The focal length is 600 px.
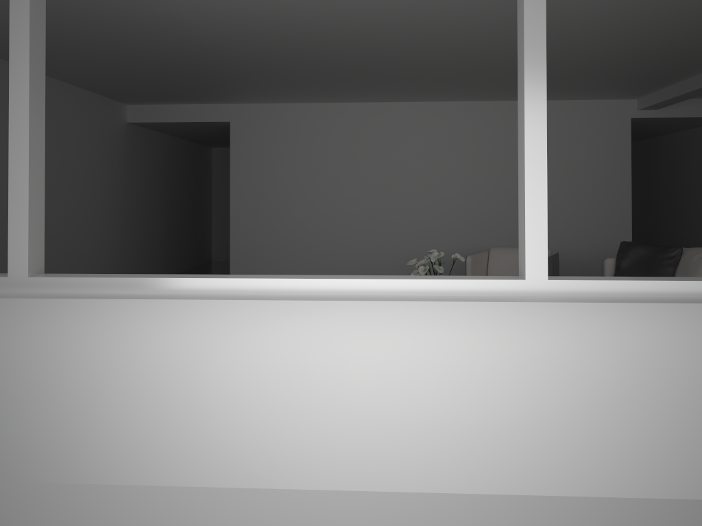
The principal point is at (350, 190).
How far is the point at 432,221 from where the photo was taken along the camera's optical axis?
25.8ft

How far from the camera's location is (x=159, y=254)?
30.4ft

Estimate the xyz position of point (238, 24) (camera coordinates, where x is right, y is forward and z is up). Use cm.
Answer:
(-82, 441, 121)

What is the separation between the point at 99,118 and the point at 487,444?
20.8ft

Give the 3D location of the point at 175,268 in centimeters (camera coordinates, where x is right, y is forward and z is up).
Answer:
(-290, 995, -128)

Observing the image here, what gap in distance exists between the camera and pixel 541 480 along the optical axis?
249cm

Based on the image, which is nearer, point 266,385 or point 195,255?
point 266,385

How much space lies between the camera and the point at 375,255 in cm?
790

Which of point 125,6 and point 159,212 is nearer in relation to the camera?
point 125,6

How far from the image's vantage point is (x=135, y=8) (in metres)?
4.02

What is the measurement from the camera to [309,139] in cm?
797

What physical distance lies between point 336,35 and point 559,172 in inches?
168

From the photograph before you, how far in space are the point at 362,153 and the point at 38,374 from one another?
18.6 feet

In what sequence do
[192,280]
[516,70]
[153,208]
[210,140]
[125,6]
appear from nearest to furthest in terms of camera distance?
1. [192,280]
2. [125,6]
3. [516,70]
4. [153,208]
5. [210,140]

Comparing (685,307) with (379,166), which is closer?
(685,307)

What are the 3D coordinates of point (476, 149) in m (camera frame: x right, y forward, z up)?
(1.63, 7.84, 0.53)

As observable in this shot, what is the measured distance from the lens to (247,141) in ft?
26.3

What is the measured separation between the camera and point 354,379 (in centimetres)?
254

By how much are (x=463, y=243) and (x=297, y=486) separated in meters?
5.58

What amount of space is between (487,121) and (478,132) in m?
0.19

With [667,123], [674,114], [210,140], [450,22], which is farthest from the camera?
[210,140]

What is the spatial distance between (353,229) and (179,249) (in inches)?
146

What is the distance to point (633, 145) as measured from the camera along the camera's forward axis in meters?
11.1
